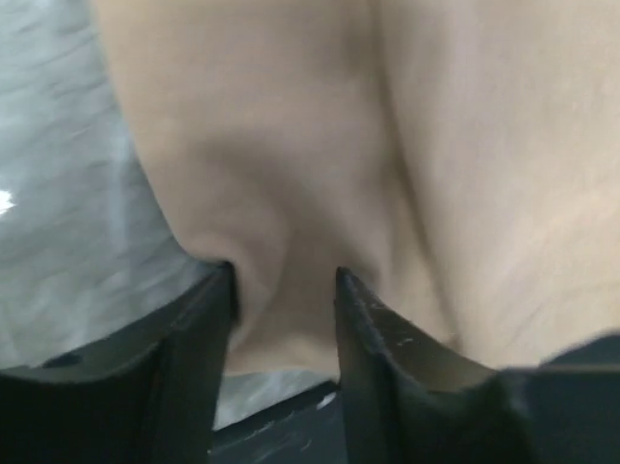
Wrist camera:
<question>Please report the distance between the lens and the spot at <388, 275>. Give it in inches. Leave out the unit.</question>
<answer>6.7</answer>
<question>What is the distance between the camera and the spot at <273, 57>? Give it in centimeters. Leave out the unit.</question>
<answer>13.1</answer>
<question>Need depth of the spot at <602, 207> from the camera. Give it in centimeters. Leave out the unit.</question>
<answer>19.7</answer>
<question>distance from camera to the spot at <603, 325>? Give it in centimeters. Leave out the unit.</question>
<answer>22.0</answer>
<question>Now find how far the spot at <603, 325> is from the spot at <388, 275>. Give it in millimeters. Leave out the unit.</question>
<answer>122</answer>
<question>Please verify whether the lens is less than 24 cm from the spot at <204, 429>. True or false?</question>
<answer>true</answer>
